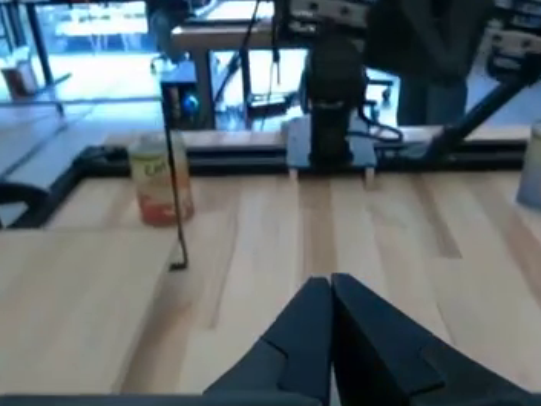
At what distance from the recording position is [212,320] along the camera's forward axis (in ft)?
1.466

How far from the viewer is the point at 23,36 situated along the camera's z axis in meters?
3.820

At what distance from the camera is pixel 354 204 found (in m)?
0.629

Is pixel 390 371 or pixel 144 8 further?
pixel 144 8

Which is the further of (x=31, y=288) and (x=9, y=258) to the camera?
(x=9, y=258)

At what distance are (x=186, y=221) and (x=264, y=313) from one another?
0.650 ft

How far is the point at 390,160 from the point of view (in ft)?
2.301

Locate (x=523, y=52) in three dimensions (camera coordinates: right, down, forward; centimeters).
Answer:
(16.9, -10.0, 32.8)

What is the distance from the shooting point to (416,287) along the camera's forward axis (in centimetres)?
47.5

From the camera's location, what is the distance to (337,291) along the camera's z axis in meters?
0.095

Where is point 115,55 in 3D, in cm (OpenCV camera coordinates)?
(-118.0, -112.3, 382.3)

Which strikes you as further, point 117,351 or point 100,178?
point 100,178

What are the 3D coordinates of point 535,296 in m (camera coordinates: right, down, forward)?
(0.248, 0.087, 0.455)

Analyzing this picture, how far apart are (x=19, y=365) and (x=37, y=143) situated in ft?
9.648

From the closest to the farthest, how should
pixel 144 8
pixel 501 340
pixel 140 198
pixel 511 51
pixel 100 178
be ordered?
pixel 511 51
pixel 501 340
pixel 140 198
pixel 100 178
pixel 144 8

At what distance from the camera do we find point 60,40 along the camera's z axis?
377.6cm

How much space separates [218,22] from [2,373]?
5.834ft

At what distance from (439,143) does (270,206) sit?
0.261 meters

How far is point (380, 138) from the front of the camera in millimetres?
745

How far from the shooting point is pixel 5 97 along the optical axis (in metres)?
3.631

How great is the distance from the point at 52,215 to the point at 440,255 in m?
0.469

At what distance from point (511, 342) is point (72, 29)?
3979mm

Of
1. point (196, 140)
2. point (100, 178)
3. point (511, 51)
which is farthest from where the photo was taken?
point (196, 140)
